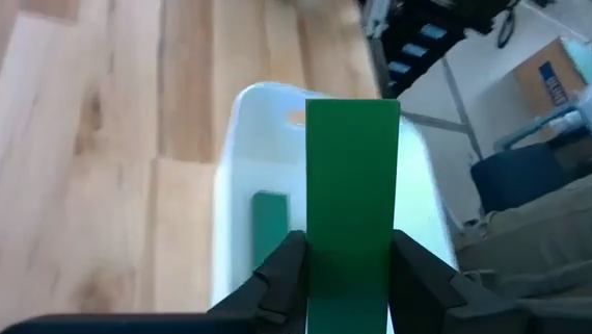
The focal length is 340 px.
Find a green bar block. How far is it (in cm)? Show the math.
Location: (351, 125)
Edges: (307, 223), (393, 223)
Apparent span = 393 - 307 = 86 px
True span ≈ 2.4 cm
Distance = focal length * true span / apparent span = 340 * 2.4 / 86 = 9.5 cm
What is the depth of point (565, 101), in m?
2.632
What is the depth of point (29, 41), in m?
0.230
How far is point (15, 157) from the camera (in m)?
0.198
